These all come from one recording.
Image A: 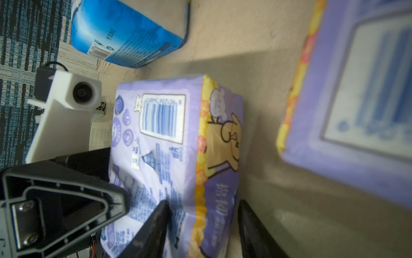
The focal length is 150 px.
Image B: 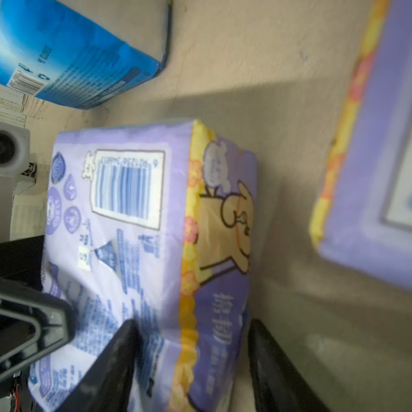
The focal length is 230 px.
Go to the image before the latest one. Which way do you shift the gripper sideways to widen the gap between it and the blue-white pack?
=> right
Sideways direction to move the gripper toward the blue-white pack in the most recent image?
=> left
